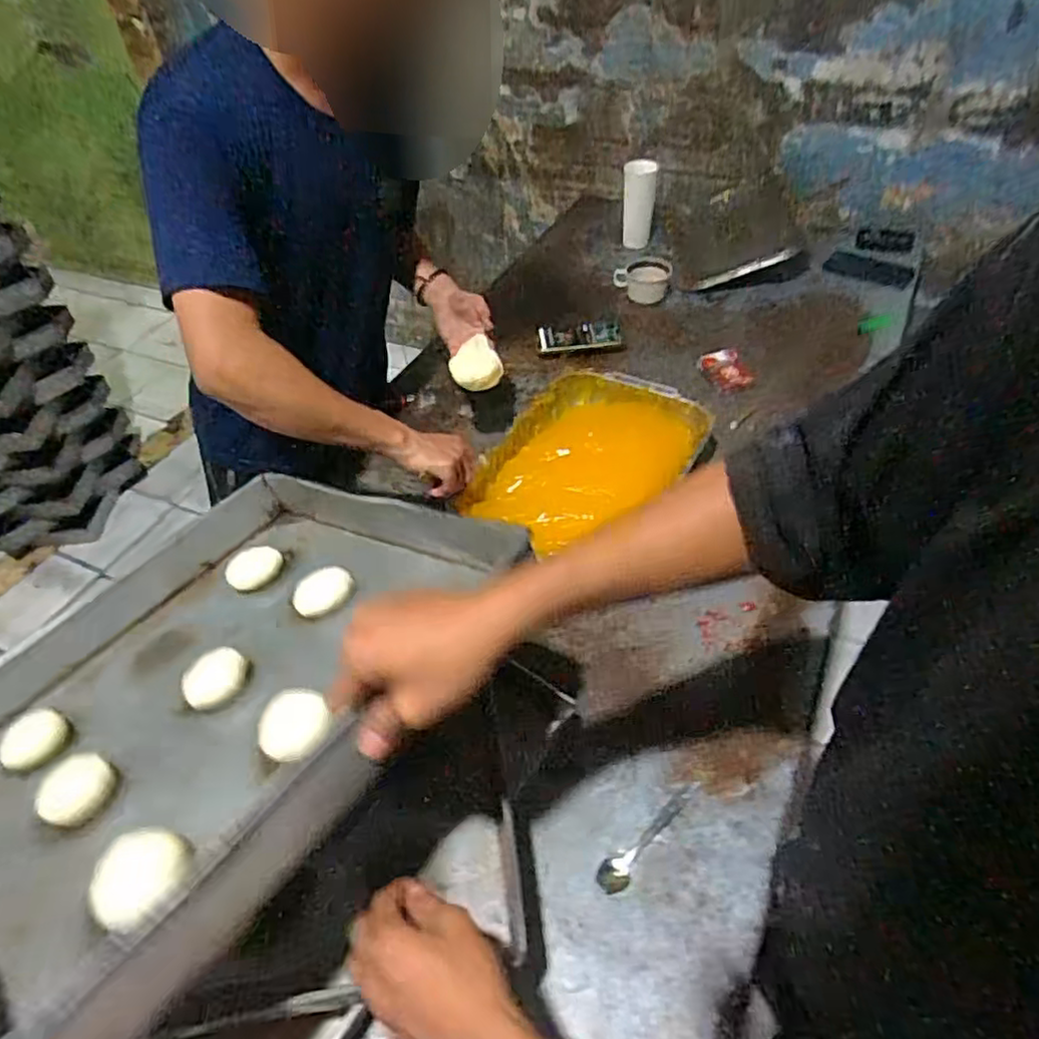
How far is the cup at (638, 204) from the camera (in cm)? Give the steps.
Endpoints: (642, 158), (631, 250)
True size: about 20.5 cm
Size in the image = sqrt((642 - 631)^2 + (250 - 158)^2) = 93 px
Focal length: about 670 px
Depth = focal length * true size / size in the image = 670 * 20.5 / 93 = 147.7 cm
